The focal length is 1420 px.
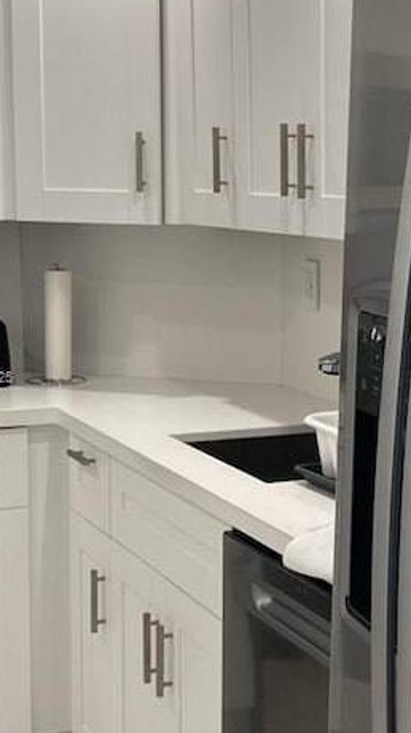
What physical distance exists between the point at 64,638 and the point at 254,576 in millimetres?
1351

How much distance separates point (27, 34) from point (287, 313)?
3.07 ft

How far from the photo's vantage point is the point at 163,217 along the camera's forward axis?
11.4ft

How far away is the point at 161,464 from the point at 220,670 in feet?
1.43

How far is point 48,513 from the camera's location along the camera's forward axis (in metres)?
3.42

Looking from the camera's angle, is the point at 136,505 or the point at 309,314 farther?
the point at 309,314

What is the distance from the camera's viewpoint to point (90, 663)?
10.7ft

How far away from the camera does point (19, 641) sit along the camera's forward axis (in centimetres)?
344

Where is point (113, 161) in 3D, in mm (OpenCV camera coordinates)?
(-221, -497, 3475)

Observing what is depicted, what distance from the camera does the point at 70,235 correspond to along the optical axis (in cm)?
393

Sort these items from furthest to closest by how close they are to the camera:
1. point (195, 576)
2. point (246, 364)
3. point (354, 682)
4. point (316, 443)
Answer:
point (246, 364)
point (316, 443)
point (195, 576)
point (354, 682)

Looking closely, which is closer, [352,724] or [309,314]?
[352,724]

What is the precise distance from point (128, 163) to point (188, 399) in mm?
591

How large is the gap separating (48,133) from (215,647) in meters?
1.58

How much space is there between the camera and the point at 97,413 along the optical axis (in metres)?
3.26

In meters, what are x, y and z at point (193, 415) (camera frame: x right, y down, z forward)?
(-0.03, 0.11, 3.26)

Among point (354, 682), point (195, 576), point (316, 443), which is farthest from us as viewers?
point (316, 443)

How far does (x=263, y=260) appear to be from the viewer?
145 inches

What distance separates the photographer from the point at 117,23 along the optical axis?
345cm

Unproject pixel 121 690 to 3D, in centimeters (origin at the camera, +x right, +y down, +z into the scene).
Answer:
(-18, 69, 303)

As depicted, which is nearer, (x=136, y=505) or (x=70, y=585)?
(x=136, y=505)

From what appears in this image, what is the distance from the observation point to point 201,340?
3.79 metres

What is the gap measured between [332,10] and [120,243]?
4.57 ft
